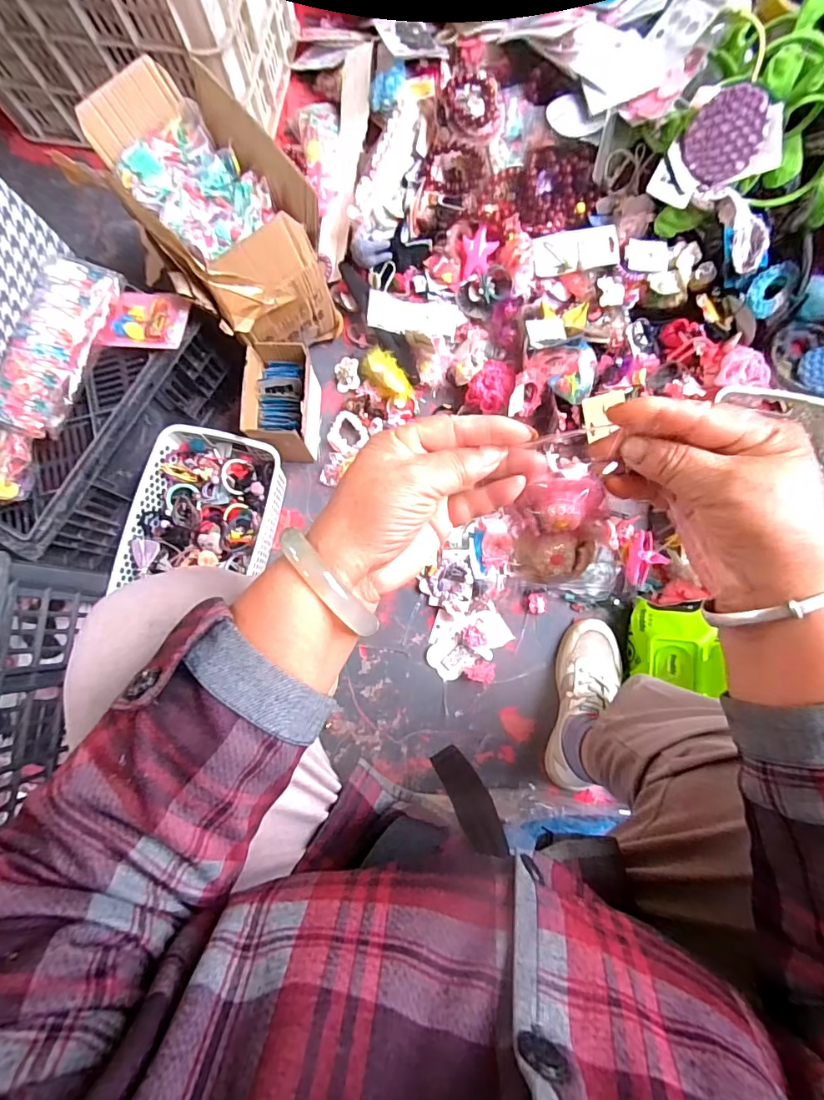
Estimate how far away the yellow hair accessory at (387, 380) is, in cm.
79.2
